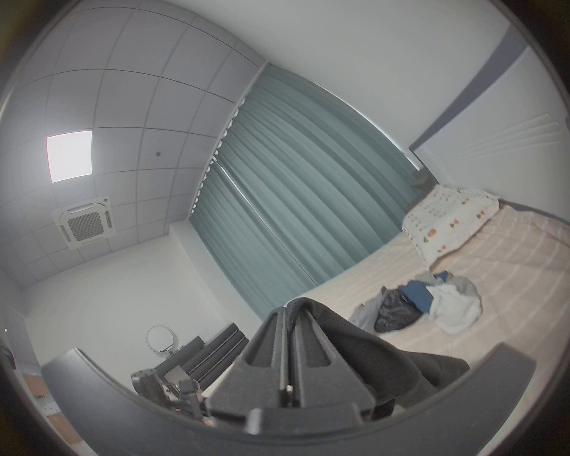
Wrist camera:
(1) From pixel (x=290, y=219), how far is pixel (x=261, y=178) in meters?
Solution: around 0.66m
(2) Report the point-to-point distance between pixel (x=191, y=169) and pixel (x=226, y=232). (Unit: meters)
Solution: around 1.22m
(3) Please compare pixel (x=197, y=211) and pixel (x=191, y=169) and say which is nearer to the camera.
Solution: pixel (x=191, y=169)
